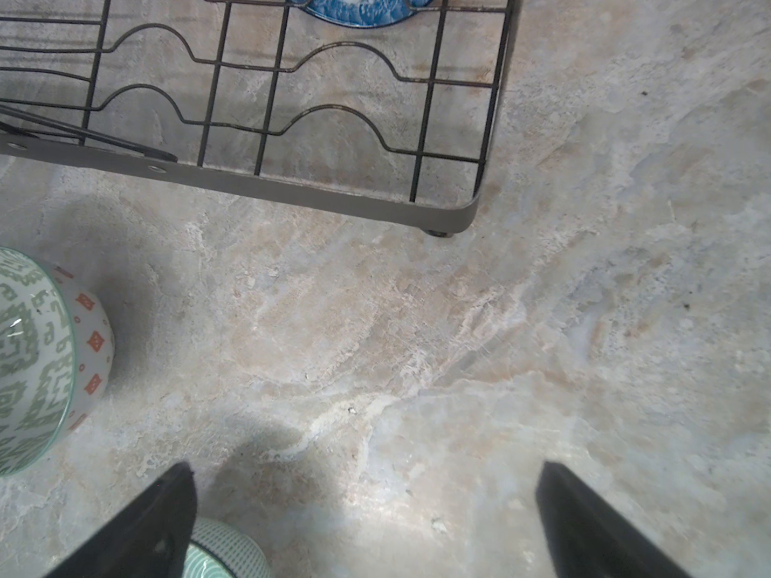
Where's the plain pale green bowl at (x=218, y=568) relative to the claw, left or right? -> left
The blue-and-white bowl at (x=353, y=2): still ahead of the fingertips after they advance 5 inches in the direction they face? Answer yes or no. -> Yes.
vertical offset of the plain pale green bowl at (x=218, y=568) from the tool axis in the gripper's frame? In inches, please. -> The up/down move of the end effector in its own frame that lines it up with the plain pale green bowl at (x=218, y=568) is 3.8 inches down.
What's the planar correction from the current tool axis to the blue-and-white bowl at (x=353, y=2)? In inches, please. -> To center the blue-and-white bowl at (x=353, y=2) on the tool axis, the gripper moves 0.5 inches left and 5.0 inches up.
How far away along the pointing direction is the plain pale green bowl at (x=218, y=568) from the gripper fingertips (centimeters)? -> 2.8 centimeters or so.
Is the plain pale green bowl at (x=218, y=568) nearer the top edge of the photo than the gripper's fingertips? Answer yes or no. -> No.
